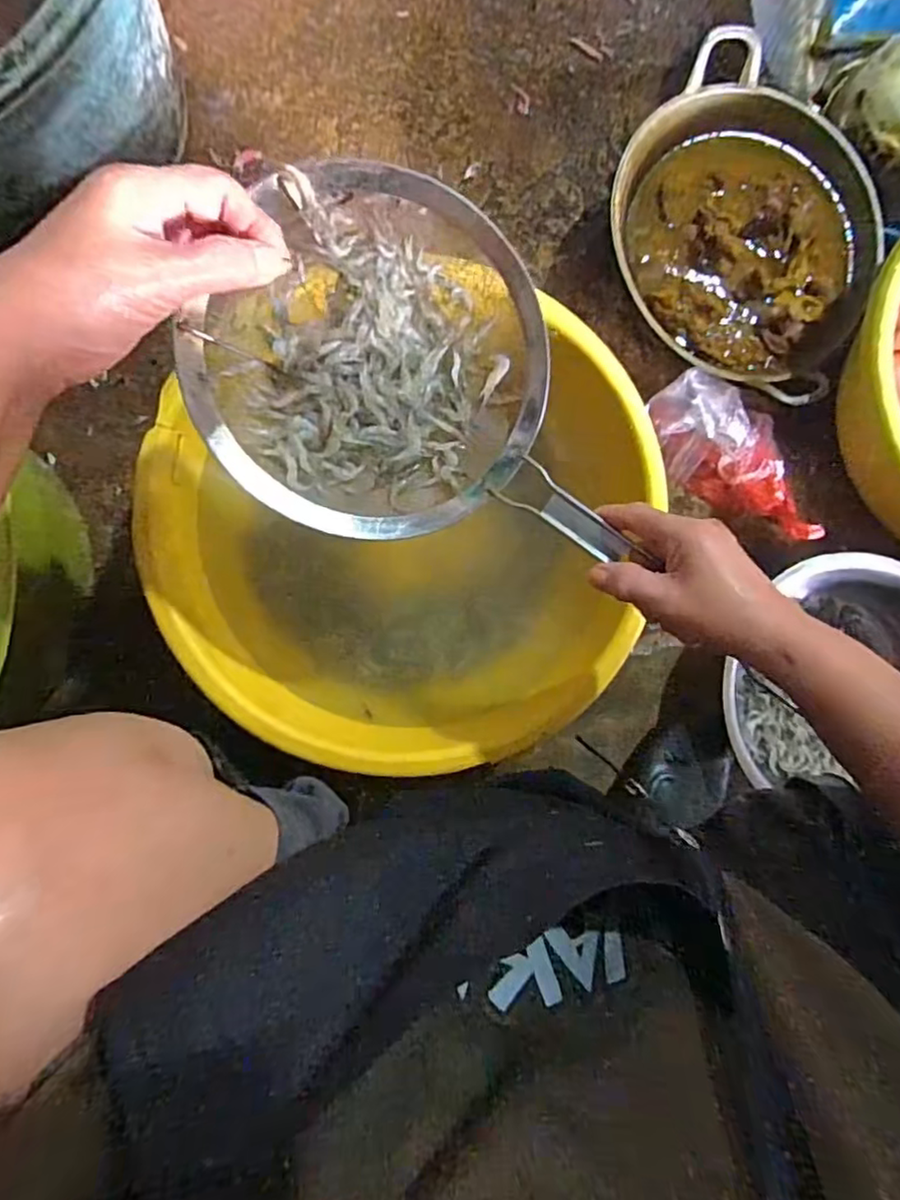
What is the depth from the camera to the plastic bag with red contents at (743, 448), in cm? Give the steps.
Edges: (705, 374), (785, 542)
True size across the line of sight ≈ 21.4 cm
Apparent size = √((785 − 705)² + (542 − 374)²) = 186 px
Focal length ≈ 630 px
Distance = focal length × true size ÷ apparent size = 630 × 21.4 ÷ 186 = 72.5 cm
